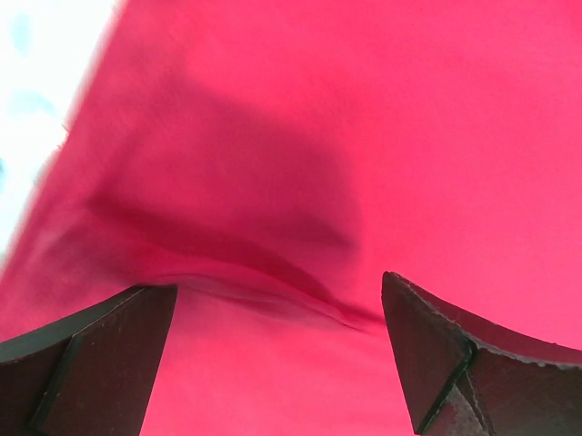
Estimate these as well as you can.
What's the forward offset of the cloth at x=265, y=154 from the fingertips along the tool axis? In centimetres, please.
3.2 centimetres from the fingertips.
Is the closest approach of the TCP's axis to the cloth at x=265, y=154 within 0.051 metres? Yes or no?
Yes.
